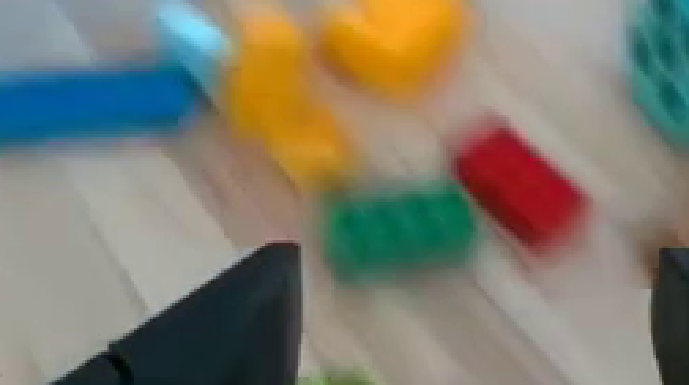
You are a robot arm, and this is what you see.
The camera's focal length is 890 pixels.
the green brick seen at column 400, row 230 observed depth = 0.376 m
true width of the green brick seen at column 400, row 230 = 0.035 m
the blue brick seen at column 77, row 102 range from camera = 0.410 m
